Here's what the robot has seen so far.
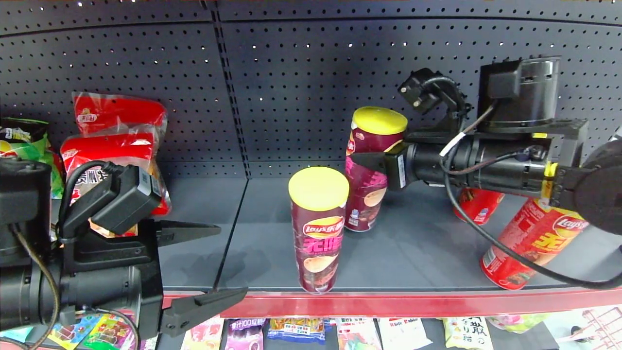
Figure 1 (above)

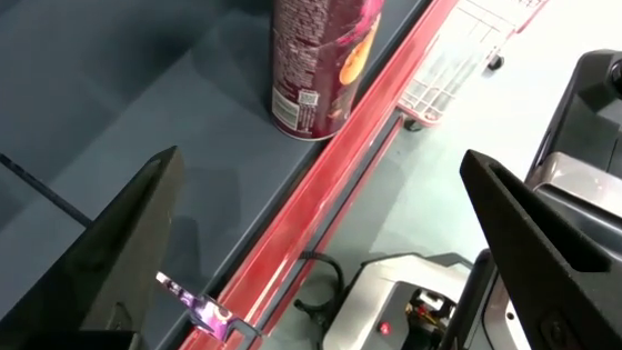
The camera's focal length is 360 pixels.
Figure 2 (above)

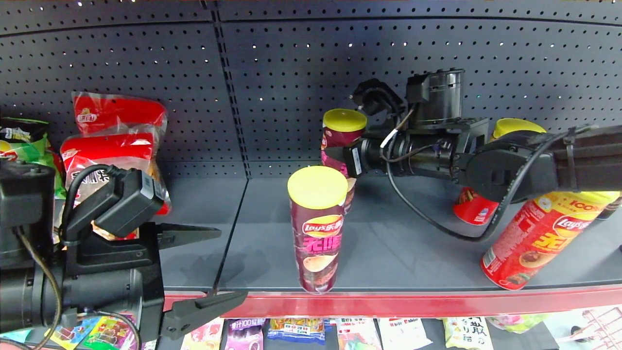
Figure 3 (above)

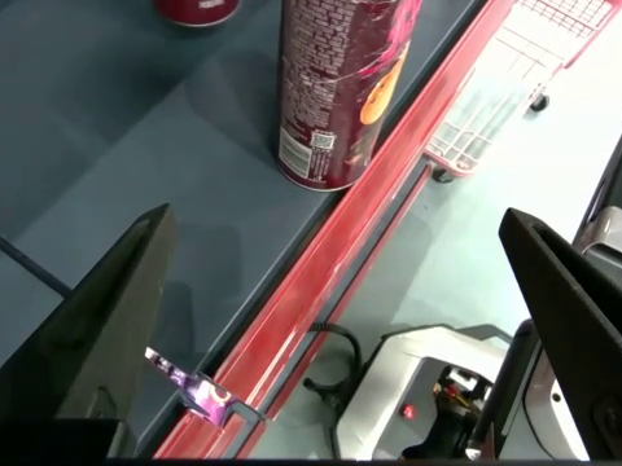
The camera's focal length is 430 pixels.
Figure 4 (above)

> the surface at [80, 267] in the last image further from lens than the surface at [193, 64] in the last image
No
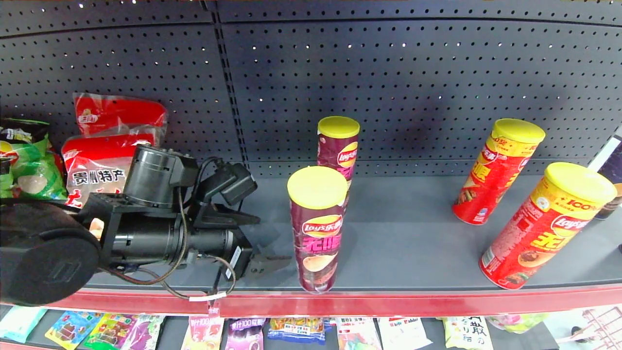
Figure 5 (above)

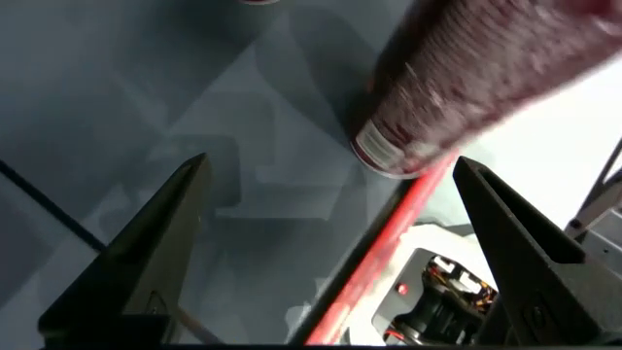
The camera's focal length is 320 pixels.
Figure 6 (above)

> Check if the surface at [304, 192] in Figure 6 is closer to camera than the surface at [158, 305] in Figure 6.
No
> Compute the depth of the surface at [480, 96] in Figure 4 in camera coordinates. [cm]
151.7
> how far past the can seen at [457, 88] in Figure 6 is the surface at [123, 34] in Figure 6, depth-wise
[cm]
10.5
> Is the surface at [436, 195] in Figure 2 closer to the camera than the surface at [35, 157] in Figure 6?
No
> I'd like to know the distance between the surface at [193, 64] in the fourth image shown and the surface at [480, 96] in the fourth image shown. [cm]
142.6
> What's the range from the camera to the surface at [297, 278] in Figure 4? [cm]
26.6
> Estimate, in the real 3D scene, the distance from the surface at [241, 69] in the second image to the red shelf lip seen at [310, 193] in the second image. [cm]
12.1
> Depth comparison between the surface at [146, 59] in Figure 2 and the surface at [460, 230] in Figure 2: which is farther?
surface at [460, 230] in Figure 2
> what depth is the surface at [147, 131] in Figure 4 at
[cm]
28.9
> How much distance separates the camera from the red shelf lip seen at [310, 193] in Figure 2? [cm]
28.5
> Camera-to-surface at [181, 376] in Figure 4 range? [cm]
22.8
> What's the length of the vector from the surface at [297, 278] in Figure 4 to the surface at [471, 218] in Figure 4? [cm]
117.4
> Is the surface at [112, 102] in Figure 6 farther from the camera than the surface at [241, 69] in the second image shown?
No
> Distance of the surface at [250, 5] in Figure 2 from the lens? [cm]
33.7
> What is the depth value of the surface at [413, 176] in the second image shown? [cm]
130.5
